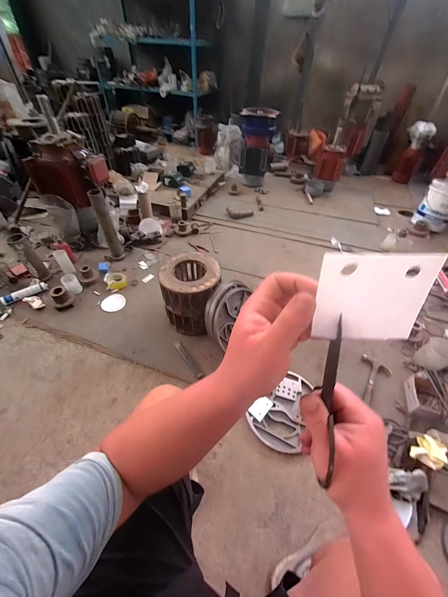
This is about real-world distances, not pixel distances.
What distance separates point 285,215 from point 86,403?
6.891 feet

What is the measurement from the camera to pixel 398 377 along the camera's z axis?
1.19 m

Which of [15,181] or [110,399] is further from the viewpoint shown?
[15,181]

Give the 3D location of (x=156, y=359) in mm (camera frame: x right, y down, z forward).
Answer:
(-329, 298, 1191)

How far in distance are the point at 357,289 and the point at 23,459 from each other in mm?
1299

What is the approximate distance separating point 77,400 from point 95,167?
143.6 centimetres

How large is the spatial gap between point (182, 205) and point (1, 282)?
4.503 feet

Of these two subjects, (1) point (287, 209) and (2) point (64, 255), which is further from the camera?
(1) point (287, 209)

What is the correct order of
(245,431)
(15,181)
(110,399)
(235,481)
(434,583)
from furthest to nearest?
(15,181), (110,399), (245,431), (235,481), (434,583)

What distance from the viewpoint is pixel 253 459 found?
3.035ft

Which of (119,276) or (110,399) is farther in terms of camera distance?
(119,276)

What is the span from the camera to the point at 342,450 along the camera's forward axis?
242mm

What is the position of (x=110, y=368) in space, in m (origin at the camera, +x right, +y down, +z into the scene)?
(-0.544, 0.336, 1.167)

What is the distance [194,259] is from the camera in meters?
1.22

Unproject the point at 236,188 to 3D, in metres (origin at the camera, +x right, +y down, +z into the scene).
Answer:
(0.129, -1.152, 2.547)

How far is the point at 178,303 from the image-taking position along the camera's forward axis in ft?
3.70

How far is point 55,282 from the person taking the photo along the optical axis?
154.3 cm

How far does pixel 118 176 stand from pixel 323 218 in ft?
6.71

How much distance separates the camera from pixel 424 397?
1.12 metres

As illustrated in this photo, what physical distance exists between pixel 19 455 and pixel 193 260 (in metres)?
1.06

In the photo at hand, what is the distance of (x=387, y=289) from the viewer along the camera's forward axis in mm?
215

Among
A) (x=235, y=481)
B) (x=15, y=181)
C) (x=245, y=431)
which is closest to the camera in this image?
(x=235, y=481)

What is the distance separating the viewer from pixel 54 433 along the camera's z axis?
98.9 centimetres
